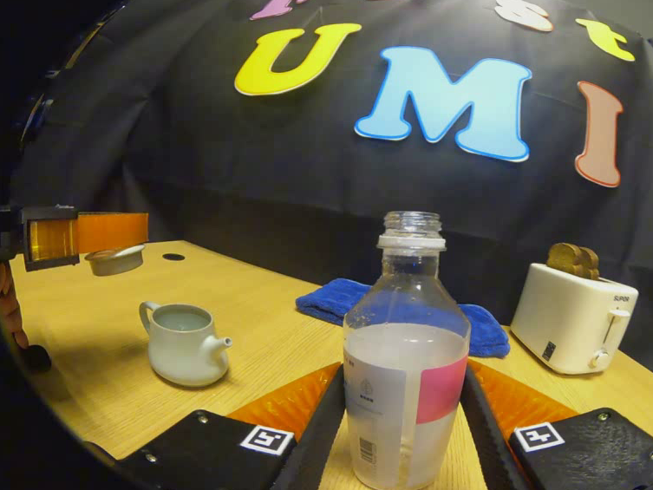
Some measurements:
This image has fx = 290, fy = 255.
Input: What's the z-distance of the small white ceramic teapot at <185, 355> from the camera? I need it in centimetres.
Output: 20.2 centimetres
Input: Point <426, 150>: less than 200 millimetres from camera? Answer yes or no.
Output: No
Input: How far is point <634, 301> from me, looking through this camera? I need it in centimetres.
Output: 18.8 centimetres
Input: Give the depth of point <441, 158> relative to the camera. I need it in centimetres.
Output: 46.0 centimetres
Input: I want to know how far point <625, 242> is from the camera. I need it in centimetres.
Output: 31.9 centimetres
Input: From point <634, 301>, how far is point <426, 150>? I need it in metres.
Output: 0.463 metres
